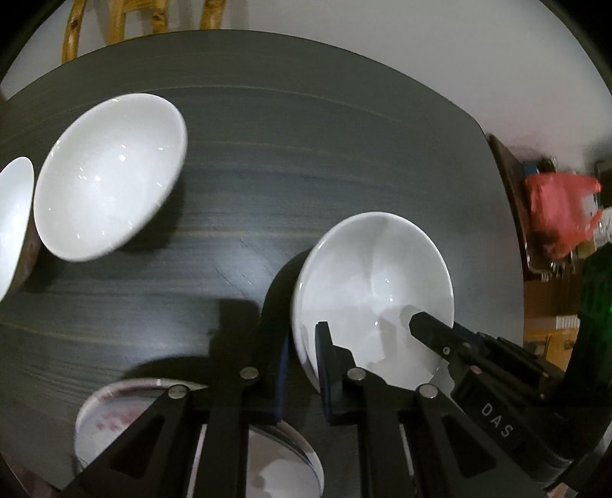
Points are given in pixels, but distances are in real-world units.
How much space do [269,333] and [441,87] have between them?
1.567 ft

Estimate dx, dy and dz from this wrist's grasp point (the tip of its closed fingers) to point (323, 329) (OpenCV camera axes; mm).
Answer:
(10, -3, -26)

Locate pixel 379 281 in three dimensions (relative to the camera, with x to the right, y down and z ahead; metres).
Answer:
(0.050, 0.013, 0.146)

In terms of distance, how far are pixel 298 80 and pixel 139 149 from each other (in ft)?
0.57

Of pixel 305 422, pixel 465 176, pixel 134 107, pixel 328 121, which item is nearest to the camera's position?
pixel 134 107

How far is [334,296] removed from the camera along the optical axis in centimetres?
13.6

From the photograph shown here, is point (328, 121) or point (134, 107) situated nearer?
point (134, 107)

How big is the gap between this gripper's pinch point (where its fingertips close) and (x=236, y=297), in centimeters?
4.7

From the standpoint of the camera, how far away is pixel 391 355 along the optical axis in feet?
0.47

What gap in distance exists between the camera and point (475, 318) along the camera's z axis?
0.22 meters

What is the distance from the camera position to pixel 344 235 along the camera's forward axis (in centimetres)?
12.5

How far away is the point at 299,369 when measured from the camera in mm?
151

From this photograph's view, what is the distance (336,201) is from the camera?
0.590 ft

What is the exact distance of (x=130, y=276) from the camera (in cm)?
12.5

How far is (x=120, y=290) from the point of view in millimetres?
121

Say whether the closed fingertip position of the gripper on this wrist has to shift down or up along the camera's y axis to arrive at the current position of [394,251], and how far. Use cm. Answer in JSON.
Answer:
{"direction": "up", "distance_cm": 4.1}

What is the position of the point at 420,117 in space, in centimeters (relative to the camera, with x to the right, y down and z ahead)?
(16.1, -19.7, 24.8)

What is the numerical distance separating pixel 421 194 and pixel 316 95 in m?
0.15

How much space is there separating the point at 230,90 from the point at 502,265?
41.6 centimetres

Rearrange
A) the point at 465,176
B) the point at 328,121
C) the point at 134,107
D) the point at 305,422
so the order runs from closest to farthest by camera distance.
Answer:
the point at 134,107, the point at 305,422, the point at 328,121, the point at 465,176

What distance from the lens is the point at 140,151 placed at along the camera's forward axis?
114 millimetres

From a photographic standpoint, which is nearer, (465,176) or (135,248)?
(135,248)

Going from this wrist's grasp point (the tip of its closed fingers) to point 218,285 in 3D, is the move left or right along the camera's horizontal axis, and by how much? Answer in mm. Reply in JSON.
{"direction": "left", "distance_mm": 54}

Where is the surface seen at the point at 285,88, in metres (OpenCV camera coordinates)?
(-0.017, -0.171, 0.186)

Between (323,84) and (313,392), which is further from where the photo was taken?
(323,84)

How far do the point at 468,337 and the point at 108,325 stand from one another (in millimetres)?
238

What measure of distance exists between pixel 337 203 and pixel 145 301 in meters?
0.16
